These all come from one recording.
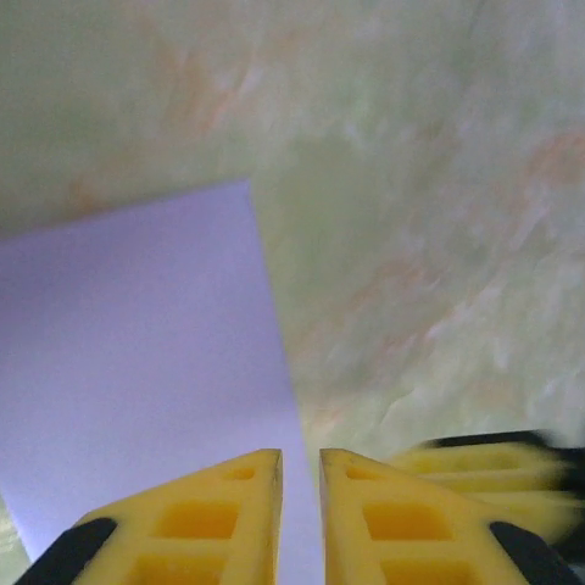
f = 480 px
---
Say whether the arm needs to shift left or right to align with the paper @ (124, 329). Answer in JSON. {"value": "left"}
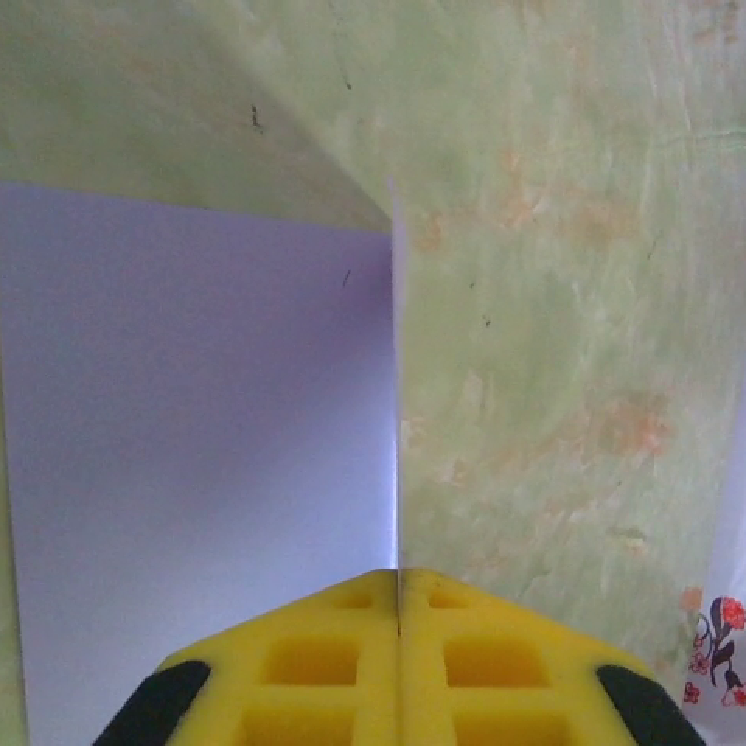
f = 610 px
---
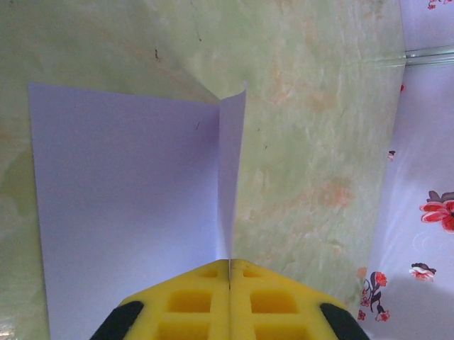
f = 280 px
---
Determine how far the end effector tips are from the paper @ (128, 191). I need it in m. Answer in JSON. {"value_m": 0.054}
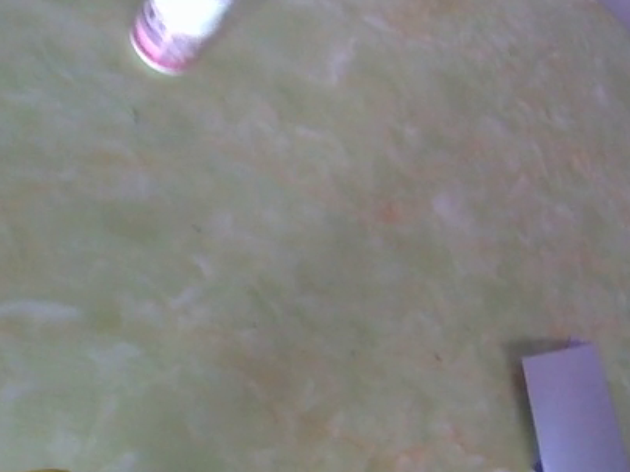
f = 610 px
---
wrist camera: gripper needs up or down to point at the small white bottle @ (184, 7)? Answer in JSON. {"value": "up"}
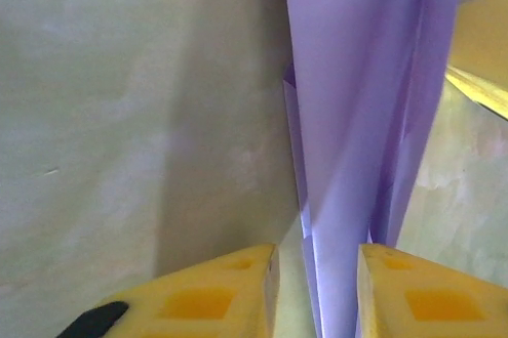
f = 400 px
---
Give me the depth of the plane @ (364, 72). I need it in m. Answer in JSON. {"value_m": 0.099}
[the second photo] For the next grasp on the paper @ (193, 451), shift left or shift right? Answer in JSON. {"value": "left"}
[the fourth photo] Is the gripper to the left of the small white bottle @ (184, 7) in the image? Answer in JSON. {"value": false}
